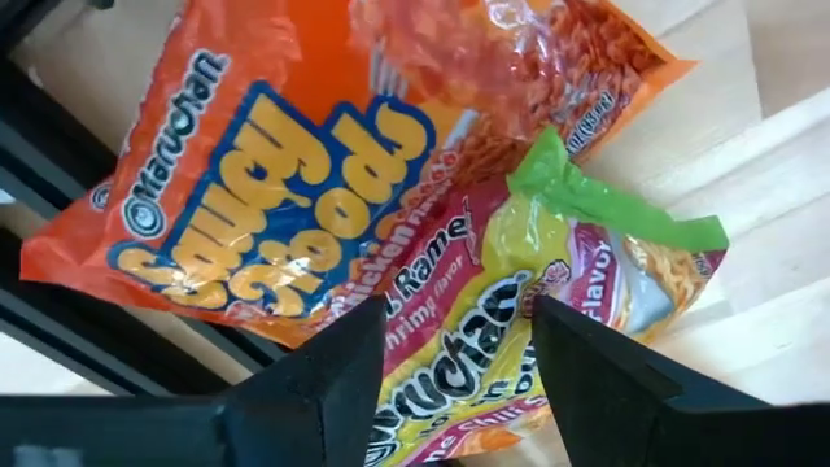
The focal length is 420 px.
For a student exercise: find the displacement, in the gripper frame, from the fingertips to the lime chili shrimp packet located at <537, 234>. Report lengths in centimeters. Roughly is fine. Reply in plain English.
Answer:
Expressed in the hand's own frame, the displacement to the lime chili shrimp packet located at <537, 234> is 2 cm right, 2 cm up and 0 cm back.
